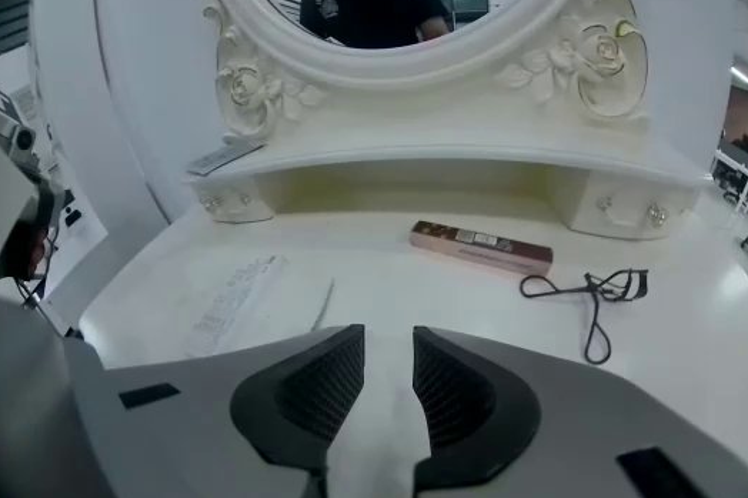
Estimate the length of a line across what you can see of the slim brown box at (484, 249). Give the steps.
True span ≈ 12.8 cm
Edge pixels: (409, 233), (552, 265)
Span in pixels = √((552 − 409)² + (265 − 233)²) = 147 px
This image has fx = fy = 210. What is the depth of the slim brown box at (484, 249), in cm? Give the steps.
Distance from the camera = focal length × true span / span in pixels = 210 × 12.8 / 147 = 18.3 cm
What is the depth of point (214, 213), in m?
0.286
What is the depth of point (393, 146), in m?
0.193
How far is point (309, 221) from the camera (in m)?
0.274
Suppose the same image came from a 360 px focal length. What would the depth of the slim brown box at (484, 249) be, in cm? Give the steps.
Distance from the camera = focal length × true span / span in pixels = 360 × 12.8 / 147 = 31.3 cm
